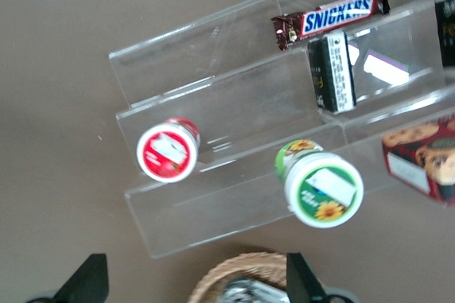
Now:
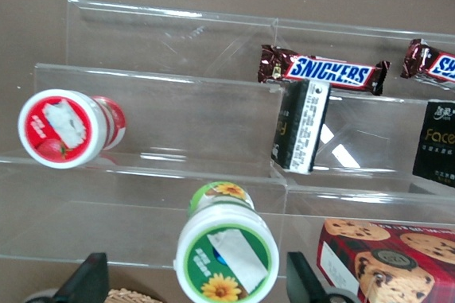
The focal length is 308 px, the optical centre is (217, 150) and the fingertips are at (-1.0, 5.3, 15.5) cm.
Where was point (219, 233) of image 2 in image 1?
[313, 175]
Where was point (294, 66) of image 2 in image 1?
[305, 24]
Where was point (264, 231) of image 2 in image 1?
[342, 162]
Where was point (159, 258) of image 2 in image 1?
[269, 215]
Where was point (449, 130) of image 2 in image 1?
out of view
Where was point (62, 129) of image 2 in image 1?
[169, 153]
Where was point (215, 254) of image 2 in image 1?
[315, 190]
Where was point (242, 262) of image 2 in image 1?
[336, 188]
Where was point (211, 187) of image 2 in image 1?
[286, 149]
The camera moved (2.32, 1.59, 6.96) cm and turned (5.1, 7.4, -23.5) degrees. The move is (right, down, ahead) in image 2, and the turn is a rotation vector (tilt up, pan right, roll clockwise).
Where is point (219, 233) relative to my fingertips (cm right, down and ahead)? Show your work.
Same point in image 1: (313, 175)
Lens distortion: small
Corrected for the turn = (313, 175) rotated by (-5.1, -7.4, 23.5) degrees = (250, 229)
Shift in x = 250 - 219 = 31 px
Pixels from centre = 250 - 217 = 33 px
Depth = (focal length * move right - pixels from centre * move ahead) / shift = (308 * 2.32 - 33 * 6.96) / 31 = (714.56 - 229.68) / 31 = 484.88 / 31 = 15.6 cm
Right of the camera = (x - centre x) * depth / focal length = (219 - 217) * 15.6 / 308 = 0.1 cm
Down from the camera = (y - centre y) * depth / focal length = (233 - 150) * 15.6 / 308 = 4.2 cm
Offset = (right, down, depth) - fingertips = (0.1, 4.2, 15.6) - (-1.0, 5.3, 15.5) = (1.1, -1.1, 0.1) cm
Would the fingertips close on that exact spot? maybe
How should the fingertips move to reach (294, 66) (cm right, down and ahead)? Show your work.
Same point in image 1: (305, 24)
Lens distortion: small
Corrected for the turn = (305, 24) rotated by (-5.1, -7.4, 23.5) degrees = (297, 93)
Shift in y = 93 - 66 = 27 px
Pixels from centre = 93 - 150 = -57 px
Depth = (focal length * move down - pixels from centre * move ahead) / shift = (308 * 1.59 - (-57) * 6.96) / 27 = (489.72 - (-396.72)) / 27 = 886.44 / 27 = 32.8 cm
Right of the camera = (x - centre x) * depth / focal length = (294 - 217) * 32.8 / 308 = 8.2 cm
Down from the camera = (y - centre y) * depth / focal length = (66 - 150) * 32.8 / 308 = -8.9 cm
Offset = (right, down, depth) - fingertips = (8.2, -8.9, 32.8) - (-1.0, 5.3, 15.5) = (9.2, -14.2, 17.3) cm
Would the fingertips close on that exact spot? no
